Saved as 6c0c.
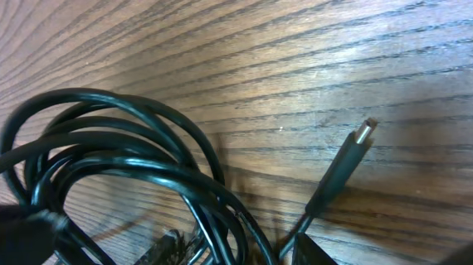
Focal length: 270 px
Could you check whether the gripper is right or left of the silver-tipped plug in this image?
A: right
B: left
B
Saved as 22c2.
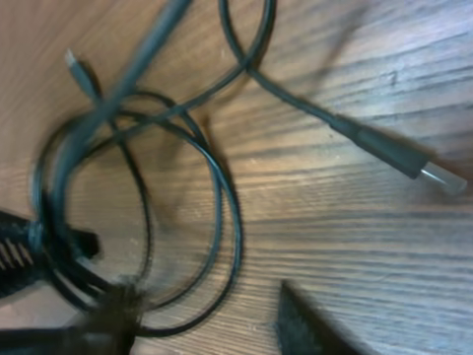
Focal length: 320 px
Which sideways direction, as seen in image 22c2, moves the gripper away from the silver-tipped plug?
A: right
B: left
B
